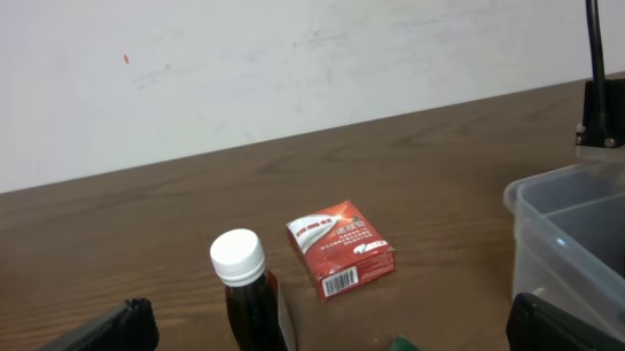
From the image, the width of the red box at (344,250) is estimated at 7 cm.
